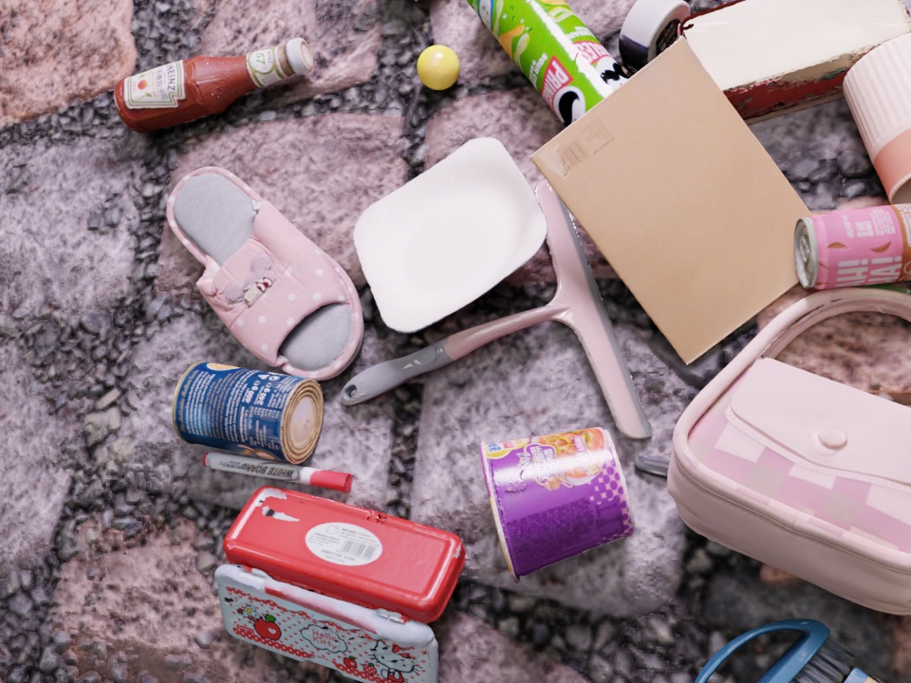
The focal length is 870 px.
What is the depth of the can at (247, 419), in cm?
76.4
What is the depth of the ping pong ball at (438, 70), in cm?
81.9
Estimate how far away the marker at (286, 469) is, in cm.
77.6
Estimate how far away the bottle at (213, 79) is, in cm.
87.9
